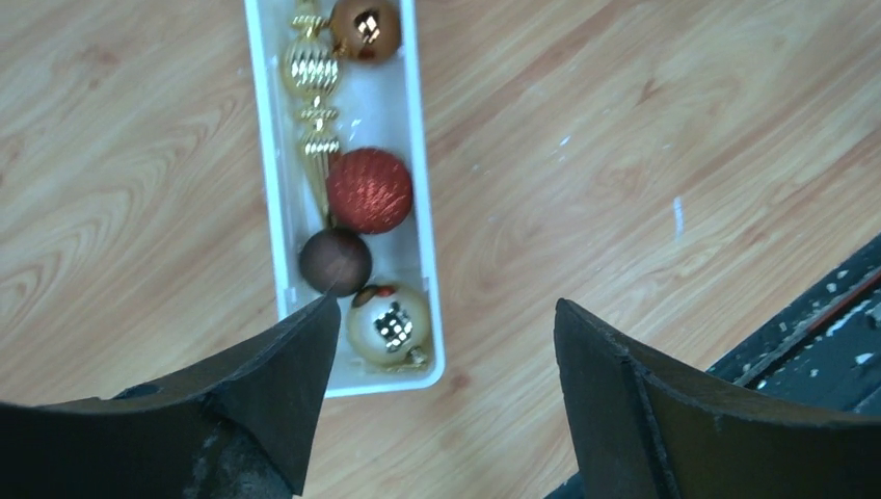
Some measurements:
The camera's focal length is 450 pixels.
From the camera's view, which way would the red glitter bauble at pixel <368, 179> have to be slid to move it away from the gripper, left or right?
left
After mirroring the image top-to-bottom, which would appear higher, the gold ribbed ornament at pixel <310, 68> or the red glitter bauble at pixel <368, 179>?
the red glitter bauble
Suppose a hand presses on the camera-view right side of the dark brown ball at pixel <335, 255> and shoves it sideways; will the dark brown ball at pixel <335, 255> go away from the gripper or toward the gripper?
away from the gripper
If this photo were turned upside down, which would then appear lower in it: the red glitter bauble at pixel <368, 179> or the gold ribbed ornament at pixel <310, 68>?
the gold ribbed ornament
